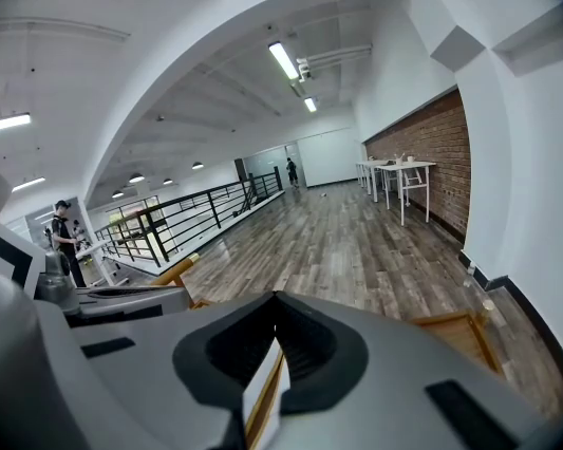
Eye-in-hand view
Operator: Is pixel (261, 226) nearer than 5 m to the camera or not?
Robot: yep
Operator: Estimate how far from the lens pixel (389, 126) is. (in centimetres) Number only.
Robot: 226.4
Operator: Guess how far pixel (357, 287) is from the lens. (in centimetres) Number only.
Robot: 115.7
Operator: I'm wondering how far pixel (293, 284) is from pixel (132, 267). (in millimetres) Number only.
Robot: 3193
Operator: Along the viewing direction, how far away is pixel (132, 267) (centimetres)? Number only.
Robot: 240.2
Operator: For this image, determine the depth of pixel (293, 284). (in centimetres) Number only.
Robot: 140.3
